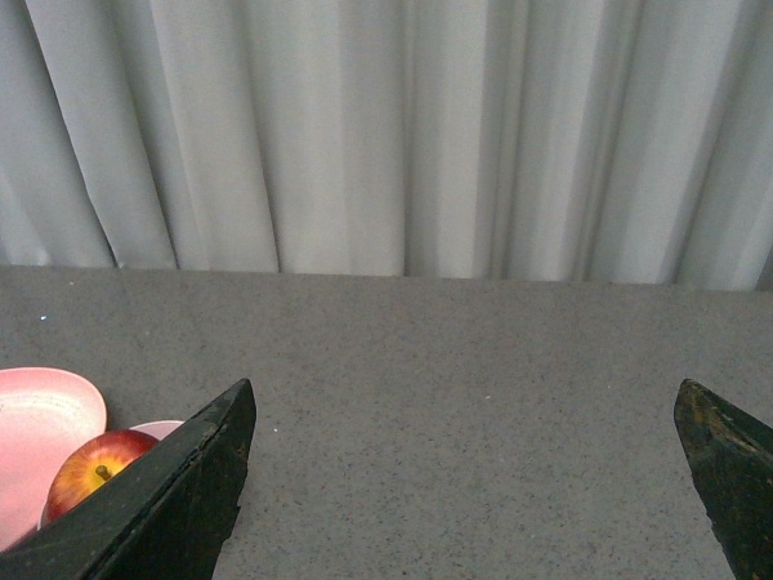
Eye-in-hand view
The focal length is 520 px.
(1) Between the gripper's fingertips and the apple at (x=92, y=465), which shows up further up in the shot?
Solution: the gripper's fingertips
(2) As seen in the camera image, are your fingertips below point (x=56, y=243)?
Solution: yes
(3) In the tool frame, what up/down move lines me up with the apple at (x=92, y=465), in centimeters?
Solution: 19.7 down
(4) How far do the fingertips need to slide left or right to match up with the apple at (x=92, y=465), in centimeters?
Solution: 21.3 to the left
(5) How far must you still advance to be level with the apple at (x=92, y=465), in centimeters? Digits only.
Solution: 14.4
